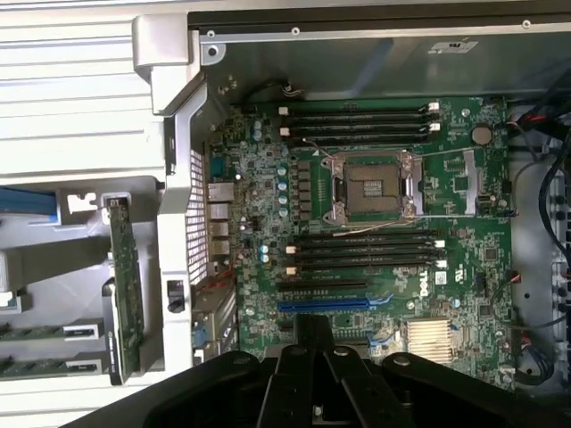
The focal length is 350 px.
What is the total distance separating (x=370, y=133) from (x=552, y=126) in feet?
0.60

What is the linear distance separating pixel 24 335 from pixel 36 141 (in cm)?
21.1

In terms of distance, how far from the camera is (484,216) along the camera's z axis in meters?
0.36

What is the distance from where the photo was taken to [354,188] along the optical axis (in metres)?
0.35

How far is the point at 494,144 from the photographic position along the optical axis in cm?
35.6

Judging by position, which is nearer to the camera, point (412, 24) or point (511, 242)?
point (412, 24)

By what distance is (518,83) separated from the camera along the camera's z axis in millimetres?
321

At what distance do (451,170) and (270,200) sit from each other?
18.6 cm

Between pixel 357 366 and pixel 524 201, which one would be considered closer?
pixel 357 366

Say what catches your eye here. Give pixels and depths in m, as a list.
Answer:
- green motherboard [446, 178]: 0.356 m
- square processor socket [371, 187]: 0.356 m
- green expansion card [124, 294]: 0.311 m
- ram [40, 332]: 0.371 m

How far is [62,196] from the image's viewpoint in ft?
1.12

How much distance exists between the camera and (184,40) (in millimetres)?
208

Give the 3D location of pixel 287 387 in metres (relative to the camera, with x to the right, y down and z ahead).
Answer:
(0.001, 0.042, 0.086)

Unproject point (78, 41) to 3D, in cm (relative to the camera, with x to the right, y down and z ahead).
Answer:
(-22.6, -19.4, 38.0)

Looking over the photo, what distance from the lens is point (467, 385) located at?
88 millimetres

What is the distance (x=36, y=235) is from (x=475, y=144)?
469mm

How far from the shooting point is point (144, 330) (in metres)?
0.36

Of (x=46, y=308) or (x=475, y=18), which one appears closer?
(x=475, y=18)
